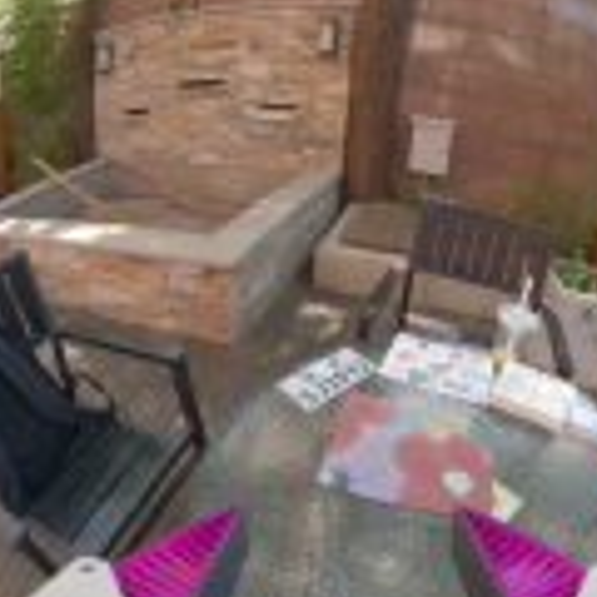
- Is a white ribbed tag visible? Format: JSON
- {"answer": false}
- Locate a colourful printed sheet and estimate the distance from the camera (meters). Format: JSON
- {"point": [420, 455], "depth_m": 0.61}
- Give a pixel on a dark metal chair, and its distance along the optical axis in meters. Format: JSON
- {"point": [106, 499], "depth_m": 0.86}
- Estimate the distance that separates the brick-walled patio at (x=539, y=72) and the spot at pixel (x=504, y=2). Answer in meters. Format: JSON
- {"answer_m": 0.64}
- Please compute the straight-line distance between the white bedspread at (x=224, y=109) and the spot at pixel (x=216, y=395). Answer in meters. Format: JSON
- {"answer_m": null}
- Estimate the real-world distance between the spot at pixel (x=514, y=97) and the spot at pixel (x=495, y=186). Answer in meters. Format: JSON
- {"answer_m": 0.78}
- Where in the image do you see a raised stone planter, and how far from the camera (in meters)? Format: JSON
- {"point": [151, 246], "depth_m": 2.00}
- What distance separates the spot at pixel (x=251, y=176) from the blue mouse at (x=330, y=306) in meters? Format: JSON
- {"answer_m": null}
